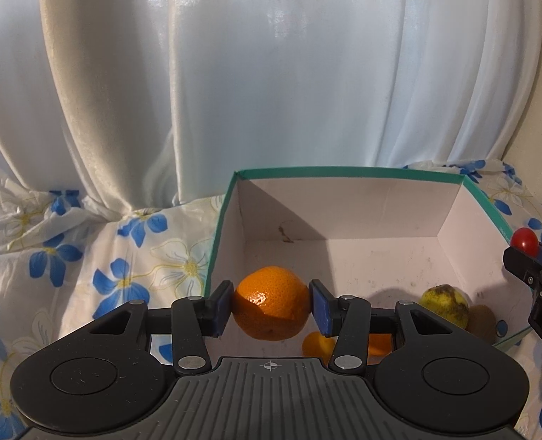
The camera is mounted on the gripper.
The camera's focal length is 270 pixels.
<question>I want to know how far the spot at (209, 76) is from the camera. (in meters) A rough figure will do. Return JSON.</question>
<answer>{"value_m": 0.26}</answer>
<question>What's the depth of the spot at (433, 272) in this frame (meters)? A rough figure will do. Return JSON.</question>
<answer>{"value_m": 0.29}</answer>
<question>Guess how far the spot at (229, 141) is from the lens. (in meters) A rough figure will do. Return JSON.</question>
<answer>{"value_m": 0.33}</answer>
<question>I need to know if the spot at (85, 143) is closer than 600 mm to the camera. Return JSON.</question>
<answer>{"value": true}</answer>
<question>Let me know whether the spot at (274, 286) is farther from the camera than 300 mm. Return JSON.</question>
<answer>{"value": false}</answer>
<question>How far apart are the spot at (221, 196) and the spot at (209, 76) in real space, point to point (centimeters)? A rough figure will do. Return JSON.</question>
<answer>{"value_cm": 18}</answer>
